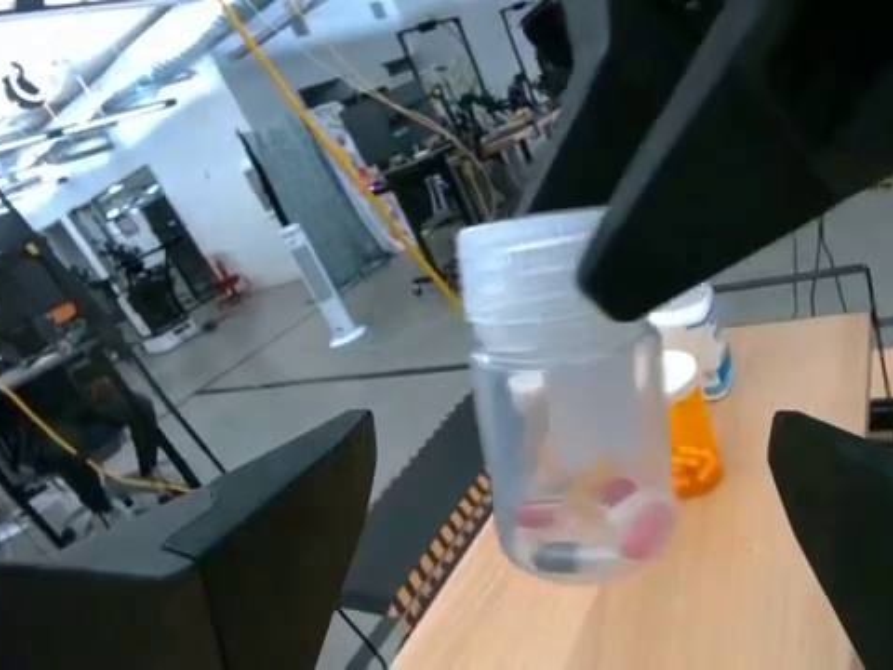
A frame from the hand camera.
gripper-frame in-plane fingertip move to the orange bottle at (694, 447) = 8.1 cm right and 9.9 cm down.
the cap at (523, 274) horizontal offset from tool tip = 0.8 cm left.
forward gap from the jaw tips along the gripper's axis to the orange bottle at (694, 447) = 17.2 cm.
